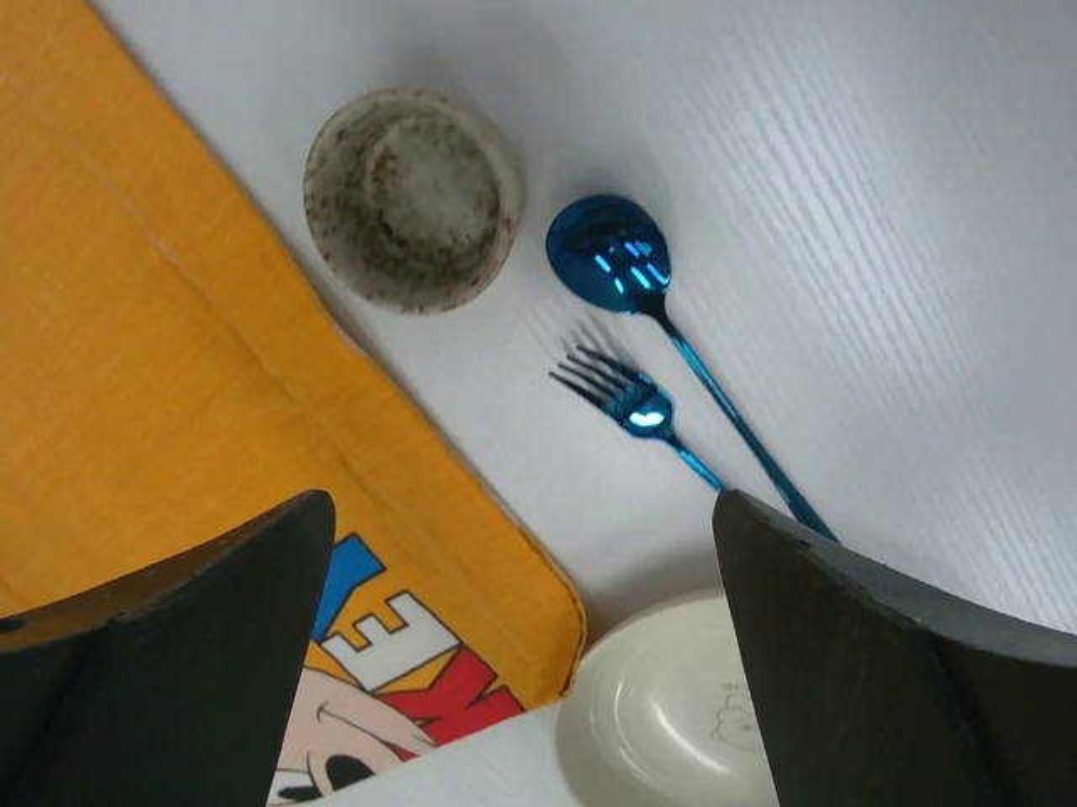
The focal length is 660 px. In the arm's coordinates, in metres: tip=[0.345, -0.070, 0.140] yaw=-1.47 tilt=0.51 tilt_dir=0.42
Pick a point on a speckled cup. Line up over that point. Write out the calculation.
Speckled cup: at (413, 185)
Spot straight below the gripper: (579, 341)
Offset right in the picture ≈ -0.063 m
Offset up in the picture ≈ 0.059 m
Picture right, in the arm's axes = (cos(yaw), sin(yaw)) = (cos(-1.47), sin(-1.47)) = (0.101, -0.995)
Picture up, in the arm's axes = (-sin(yaw), cos(yaw)) = (0.995, 0.101)
Move = offset right * picture right + offset up * picture up = -0.063 * (0.101, -0.995) + 0.059 * (0.995, 0.101) = (0.052, 0.069) m
Goal = tip + move = (0.345, -0.070) + (0.052, 0.069) = (0.397, -0.001) m
Distance to move = sqrt(0.052^2 + 0.069^2) = 0.086 m
Lined up before the move (within 0.02 m)? 0.086 >= 0.02, so no
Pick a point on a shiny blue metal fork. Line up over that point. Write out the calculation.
Shiny blue metal fork: at (636, 404)
Spot straight below the gripper: (579, 341)
Offset right in the picture ≈ 0.025 m
Offset up in the picture ≈ -0.025 m
Picture right, in the arm's axes = (cos(yaw), sin(yaw)) = (cos(-1.47), sin(-1.47)) = (0.101, -0.995)
Picture up, in the arm's axes = (-sin(yaw), cos(yaw)) = (0.995, 0.101)
Move = offset right * picture right + offset up * picture up = 0.025 * (0.101, -0.995) + (-0.025) * (0.995, 0.101) = (-0.022, -0.027) m
Goal = tip + move = (0.345, -0.070) + (-0.022, -0.027) = (0.323, -0.097) m
Distance to move = sqrt((-0.022)^2 + (-0.027)^2) = 0.035 m
Lined up before the move (within 0.02 m)? 0.035 >= 0.02, so no
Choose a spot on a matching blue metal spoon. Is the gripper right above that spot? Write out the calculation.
Matching blue metal spoon: at (608, 251)
Spot straight below the gripper: (579, 341)
Offset right in the picture ≈ 0.011 m
Offset up in the picture ≈ 0.040 m
Picture right, in the arm's axes = (cos(yaw), sin(yaw)) = (cos(-1.47), sin(-1.47)) = (0.101, -0.995)
Picture up, in the arm's axes = (-sin(yaw), cos(yaw)) = (0.995, 0.101)
Move = offset right * picture right + offset up * picture up = 0.011 * (0.101, -0.995) + 0.040 * (0.995, 0.101) = (0.041, -0.007) m
Goal = tip + move = (0.345, -0.070) + (0.041, -0.007) = (0.386, -0.077) m
Distance to move = sqrt(0.041^2 + (-0.007)^2) = 0.042 m
Lined up (within 0.02 m)? 0.042 >= 0.02, so no
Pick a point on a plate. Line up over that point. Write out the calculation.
Plate: at (657, 722)
Spot straight below the gripper: (579, 341)
Offset right in the picture ≈ 0.048 m
Offset up in the picture ≈ -0.207 m
Picture right, in the arm's axes = (cos(yaw), sin(yaw)) = (cos(-1.47), sin(-1.47)) = (0.101, -0.995)
Picture up, in the arm's axes = (-sin(yaw), cos(yaw)) = (0.995, 0.101)
Move = offset right * picture right + offset up * picture up = 0.048 * (0.101, -0.995) + (-0.207) * (0.995, 0.101) = (-0.201, -0.069) m
Goal = tip + move = (0.345, -0.070) + (-0.201, -0.069) = (0.144, -0.139) m
Distance to move = sqrt((-0.201)^2 + (-0.069)^2) = 0.213 m
Lined up before the move (within 0.02 m)? 0.213 >= 0.02, so no
